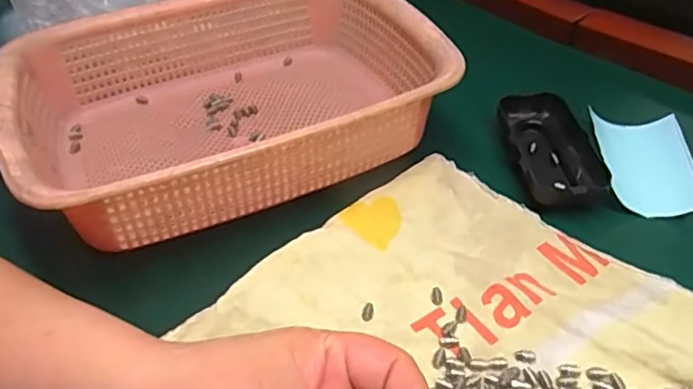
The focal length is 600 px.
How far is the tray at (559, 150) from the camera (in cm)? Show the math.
Edges: (521, 95), (580, 207)
Actual size ≈ 8.9 cm
Size in the image = √((580 − 521)² + (207 − 95)²) = 127 px
Depth = focal length × actual size ÷ size in the image = 600 × 8.9 ÷ 127 = 42.0 cm
